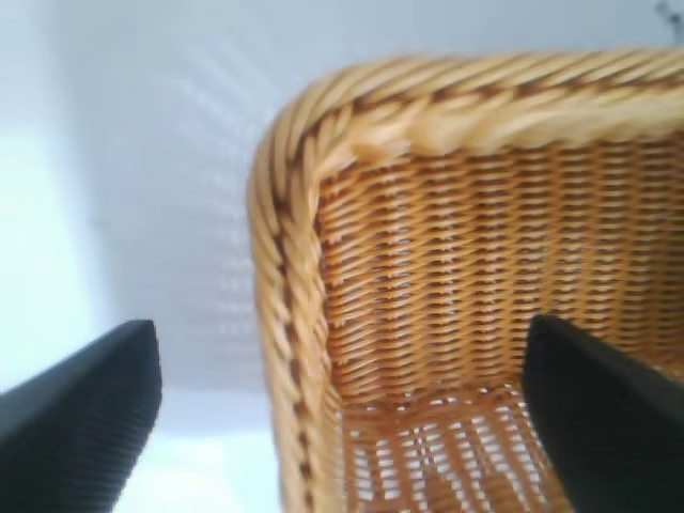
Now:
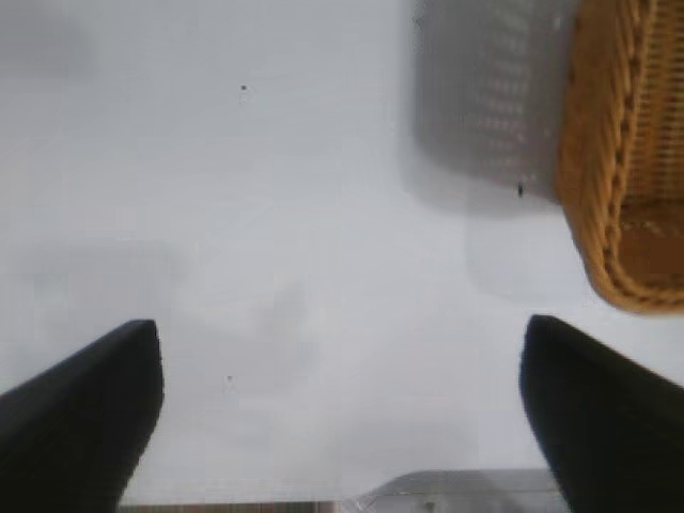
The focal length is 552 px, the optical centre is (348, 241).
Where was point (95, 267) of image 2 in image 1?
out of view
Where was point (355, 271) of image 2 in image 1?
out of view
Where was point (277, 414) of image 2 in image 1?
out of view
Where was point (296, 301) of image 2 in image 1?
out of view
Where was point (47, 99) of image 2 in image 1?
out of view
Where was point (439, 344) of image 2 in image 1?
out of view
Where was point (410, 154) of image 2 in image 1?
hidden
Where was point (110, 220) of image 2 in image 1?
out of view
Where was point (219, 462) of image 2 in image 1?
out of view
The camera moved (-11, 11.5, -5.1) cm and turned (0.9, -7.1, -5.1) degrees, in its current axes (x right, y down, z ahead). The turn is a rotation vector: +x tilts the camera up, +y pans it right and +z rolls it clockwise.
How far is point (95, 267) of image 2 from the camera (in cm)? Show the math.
In image 1: out of view, so can't triangulate
Depth by eye ≈ 31.1 cm
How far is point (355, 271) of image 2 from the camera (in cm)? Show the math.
In image 1: out of view, so can't triangulate
Depth by eye ≈ 32.8 cm
